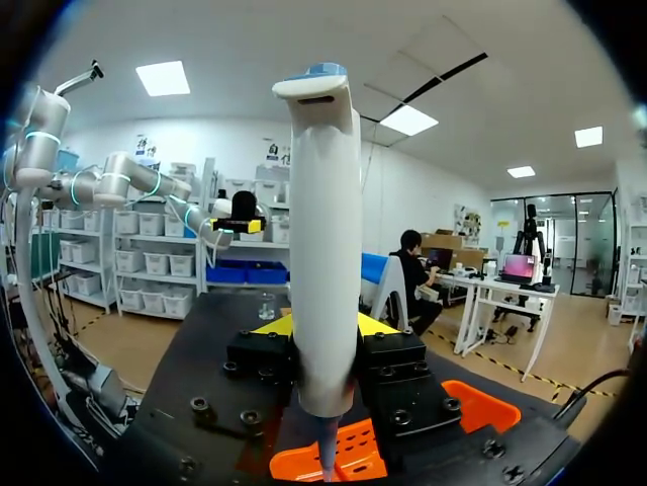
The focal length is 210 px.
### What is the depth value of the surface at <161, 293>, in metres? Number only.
1.727

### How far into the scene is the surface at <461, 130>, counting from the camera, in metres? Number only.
2.285

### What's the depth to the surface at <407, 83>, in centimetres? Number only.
162.7

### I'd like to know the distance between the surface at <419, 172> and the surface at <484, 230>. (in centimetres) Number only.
281.1

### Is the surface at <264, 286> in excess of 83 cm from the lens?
yes

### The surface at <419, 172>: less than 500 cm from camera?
yes

